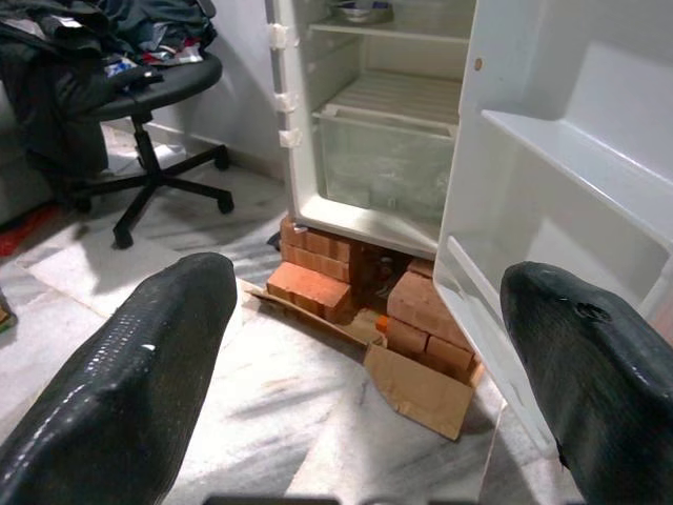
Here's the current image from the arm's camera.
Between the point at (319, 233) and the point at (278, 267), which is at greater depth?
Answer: The point at (278, 267)
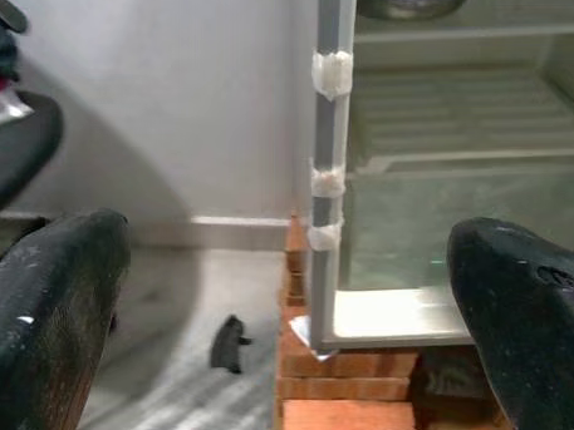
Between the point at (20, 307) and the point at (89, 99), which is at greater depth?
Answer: The point at (89, 99)
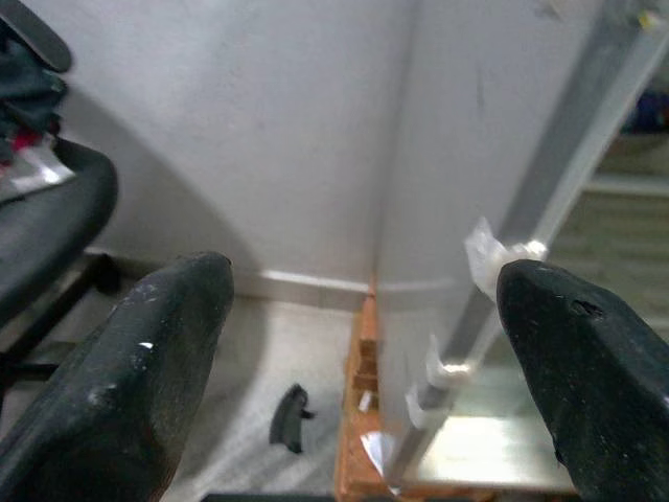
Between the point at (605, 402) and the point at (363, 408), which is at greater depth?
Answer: The point at (363, 408)
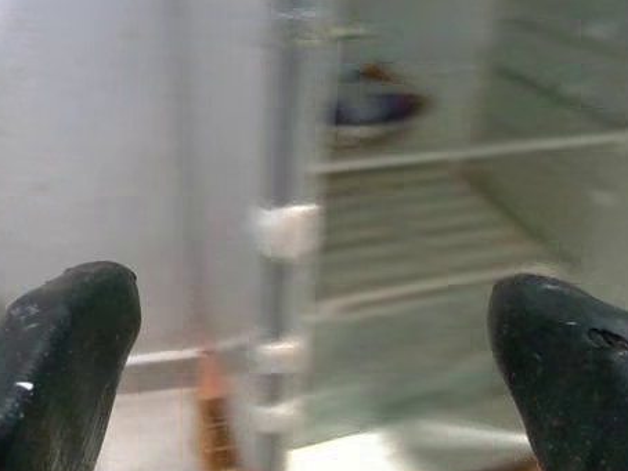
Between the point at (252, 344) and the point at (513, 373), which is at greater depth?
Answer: The point at (252, 344)
